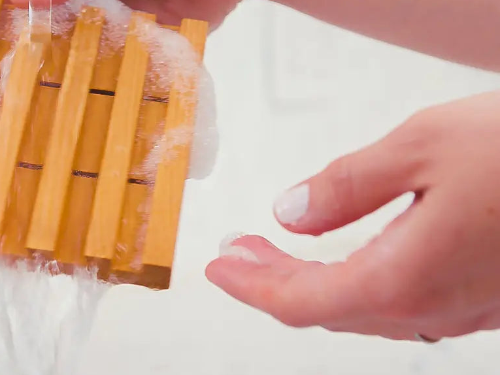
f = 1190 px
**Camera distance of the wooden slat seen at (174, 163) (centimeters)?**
40.7

